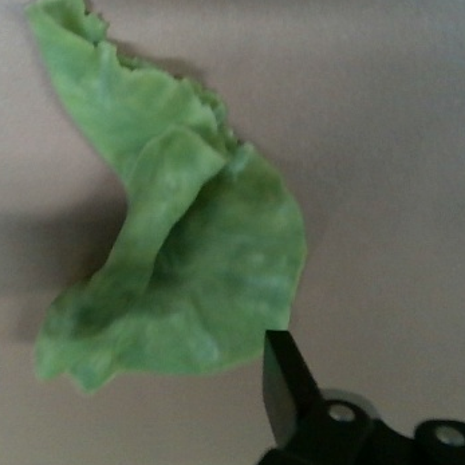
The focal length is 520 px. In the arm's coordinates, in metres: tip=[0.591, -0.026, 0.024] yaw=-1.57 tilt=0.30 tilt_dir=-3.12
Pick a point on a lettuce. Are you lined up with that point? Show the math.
Lettuce: at (198, 275)
Spot straight below the gripper: (132, 319)
Offset right in the picture ≈ 0.023 m
Offset up in the picture ≈ 0.015 m
Picture right, in the arm's axes = (cos(yaw), sin(yaw)) = (cos(-1.57), sin(-1.57)) = (0.001, -1.000)
Picture up, in the arm's axes = (-sin(yaw), cos(yaw)) = (1.000, 0.001)
Move = offset right × picture right + offset up × picture up = 0.023 × (0.001, -1.000) + 0.015 × (1.000, 0.001) = (0.015, -0.023) m
Target = tip + move = (0.591, -0.026) + (0.015, -0.023) = (0.606, -0.049) m
Distance to move = √(0.015² + (-0.023)²) = 0.027 m
Lined up (within 0.02 m)? 0.027 ≥ 0.02, so no
